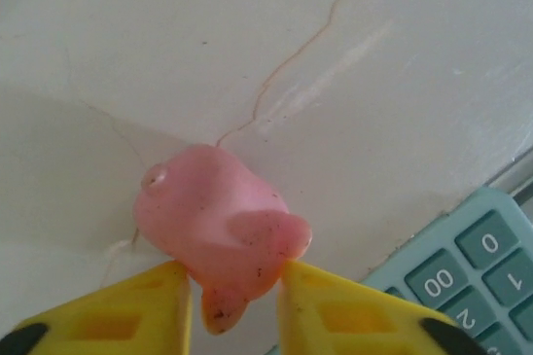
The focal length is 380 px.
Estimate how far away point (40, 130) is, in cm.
9.2
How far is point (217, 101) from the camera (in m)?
0.100
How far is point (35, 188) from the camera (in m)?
0.096
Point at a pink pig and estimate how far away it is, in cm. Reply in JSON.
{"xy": [203, 208], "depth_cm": 8.2}
